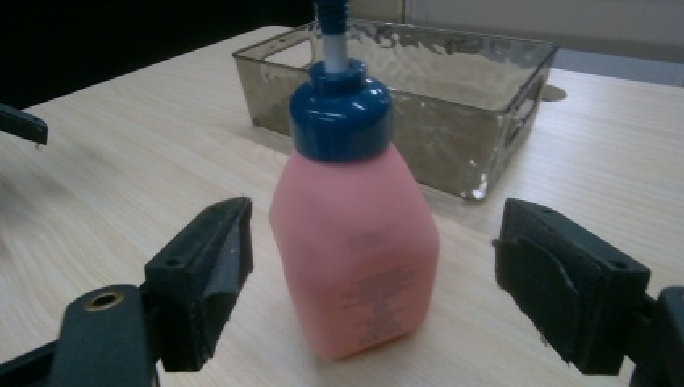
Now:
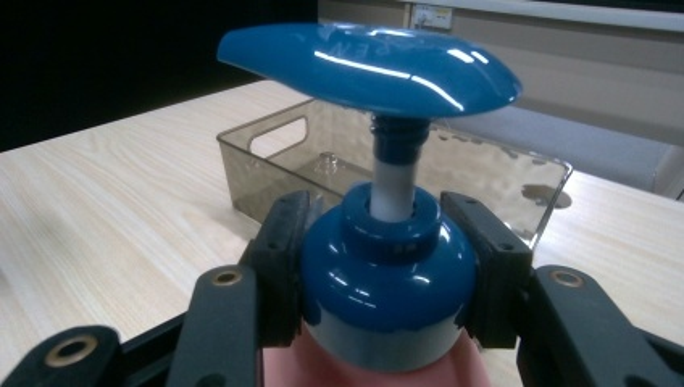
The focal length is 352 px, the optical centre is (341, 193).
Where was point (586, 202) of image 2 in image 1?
[580, 94]
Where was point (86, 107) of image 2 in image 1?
[98, 74]
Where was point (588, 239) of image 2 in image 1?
[580, 122]
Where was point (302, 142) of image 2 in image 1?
[310, 64]
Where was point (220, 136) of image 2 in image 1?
[235, 53]
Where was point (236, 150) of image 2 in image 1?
[252, 62]
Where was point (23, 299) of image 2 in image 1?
[87, 201]
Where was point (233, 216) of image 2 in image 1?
[254, 131]
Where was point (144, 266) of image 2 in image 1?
[183, 172]
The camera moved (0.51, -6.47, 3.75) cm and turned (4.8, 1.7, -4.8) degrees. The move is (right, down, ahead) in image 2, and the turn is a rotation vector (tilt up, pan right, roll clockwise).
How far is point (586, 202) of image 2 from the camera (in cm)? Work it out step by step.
In image 1: (580, 94)
Lens distortion: small
Corrected for the turn = (580, 94) rotated by (-4.8, -1.7, 4.8) degrees = (567, 146)
Parallax in y = 146 - 202 = -56 px
Pixels from centre = 146 - 193 = -47 px
Depth = (focal length × move down - pixels from centre × move ahead) / parallax = (352 × (-6.47) - (-47) × 3.75) / (-56) = (-2277.44 - (-176.25)) / (-56) = -2101.19 / (-56) = 37.5 cm
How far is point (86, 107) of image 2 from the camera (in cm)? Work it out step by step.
In image 1: (98, 74)
Lens distortion: small
Corrected for the turn = (98, 74) rotated by (-4.8, -1.7, 4.8) degrees = (99, 84)
Parallax in y = 84 - 107 = -23 px
Pixels from centre = 84 - 193 = -109 px
Depth = (focal length × move down - pixels from centre × move ahead) / parallax = (352 × (-6.47) - (-109) × 3.75) / (-23) = (-2277.44 - (-408.75)) / (-23) = -1868.69 / (-23) = 81.2 cm
